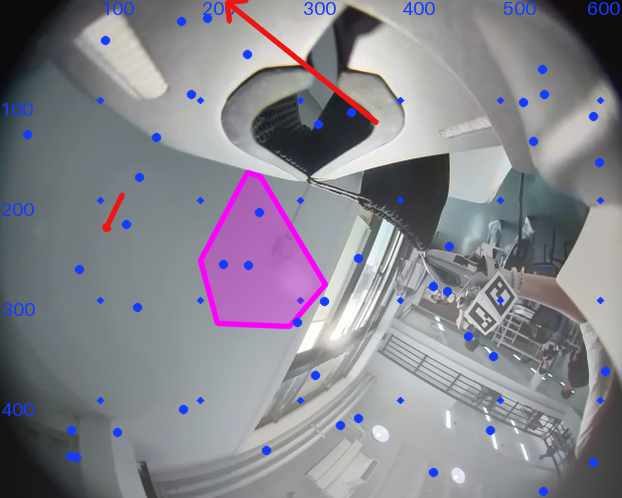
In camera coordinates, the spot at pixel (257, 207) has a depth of 0.48 meters.
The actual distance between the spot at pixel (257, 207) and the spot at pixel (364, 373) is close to 6.34 meters.
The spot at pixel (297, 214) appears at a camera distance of 0.60 meters.
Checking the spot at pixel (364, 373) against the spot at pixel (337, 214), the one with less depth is the spot at pixel (337, 214).
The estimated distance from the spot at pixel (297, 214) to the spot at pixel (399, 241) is 2.83 meters.
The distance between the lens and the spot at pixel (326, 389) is 3.21 meters.
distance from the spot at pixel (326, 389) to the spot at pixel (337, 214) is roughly 4.74 meters
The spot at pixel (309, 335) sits 1.67 meters from the camera.
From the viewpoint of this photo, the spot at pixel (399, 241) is 2.77 meters away.
